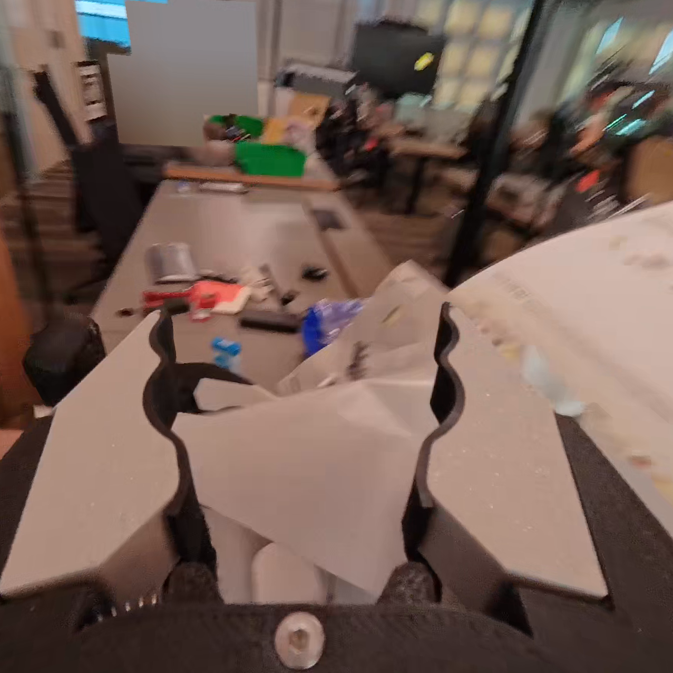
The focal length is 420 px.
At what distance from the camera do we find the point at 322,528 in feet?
0.843

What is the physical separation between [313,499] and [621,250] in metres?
0.332

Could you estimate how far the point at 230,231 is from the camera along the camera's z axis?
134.5cm

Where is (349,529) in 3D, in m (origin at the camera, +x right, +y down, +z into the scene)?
(0.006, 0.121, 0.264)

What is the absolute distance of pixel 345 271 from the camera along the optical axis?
121.1 centimetres

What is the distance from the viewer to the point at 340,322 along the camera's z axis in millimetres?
749

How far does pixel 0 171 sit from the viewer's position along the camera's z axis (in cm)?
314.5

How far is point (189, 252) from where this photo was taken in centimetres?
114.4

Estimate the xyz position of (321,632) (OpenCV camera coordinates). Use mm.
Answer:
(-2, 36, 50)

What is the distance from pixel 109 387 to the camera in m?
0.089

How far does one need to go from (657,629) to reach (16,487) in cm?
9.6

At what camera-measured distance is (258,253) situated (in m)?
1.229

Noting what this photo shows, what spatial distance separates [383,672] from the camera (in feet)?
0.153

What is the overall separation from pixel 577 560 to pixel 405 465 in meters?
0.203

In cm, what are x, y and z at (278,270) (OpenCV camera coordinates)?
(-16.8, -18.1, 115.3)
